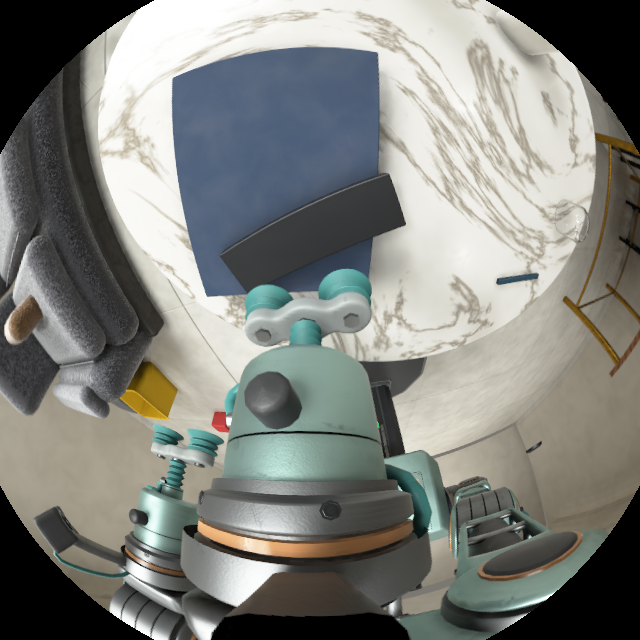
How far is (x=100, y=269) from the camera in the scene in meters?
0.531

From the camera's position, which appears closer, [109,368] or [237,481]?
[237,481]

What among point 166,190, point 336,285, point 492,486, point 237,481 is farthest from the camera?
point 492,486

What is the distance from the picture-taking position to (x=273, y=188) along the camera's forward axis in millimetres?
192

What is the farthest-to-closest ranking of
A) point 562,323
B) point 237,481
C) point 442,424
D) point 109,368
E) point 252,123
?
point 442,424
point 562,323
point 109,368
point 252,123
point 237,481

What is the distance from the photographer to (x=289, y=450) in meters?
0.043

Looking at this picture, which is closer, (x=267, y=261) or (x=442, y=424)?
(x=267, y=261)

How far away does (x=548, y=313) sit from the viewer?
1.010m

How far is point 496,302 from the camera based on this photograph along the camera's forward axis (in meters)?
0.338

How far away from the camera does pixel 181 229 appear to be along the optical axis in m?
0.239

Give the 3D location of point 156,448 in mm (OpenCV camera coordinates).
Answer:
(-140, 110, 125)

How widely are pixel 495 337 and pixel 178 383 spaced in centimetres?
224.3

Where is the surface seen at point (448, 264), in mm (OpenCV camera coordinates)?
(199, -86, 289)

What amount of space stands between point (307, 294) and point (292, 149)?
0.658 ft

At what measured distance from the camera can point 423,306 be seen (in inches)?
13.37

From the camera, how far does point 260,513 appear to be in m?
0.027

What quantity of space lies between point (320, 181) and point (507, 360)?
6.549 feet

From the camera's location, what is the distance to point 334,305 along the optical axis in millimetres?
108

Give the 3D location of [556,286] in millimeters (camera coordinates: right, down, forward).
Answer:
(1662, -235, 854)

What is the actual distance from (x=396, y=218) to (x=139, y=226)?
1.155ft

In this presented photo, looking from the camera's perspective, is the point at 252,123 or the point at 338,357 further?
the point at 252,123

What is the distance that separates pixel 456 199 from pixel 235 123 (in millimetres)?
285

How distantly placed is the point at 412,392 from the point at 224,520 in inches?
65.05
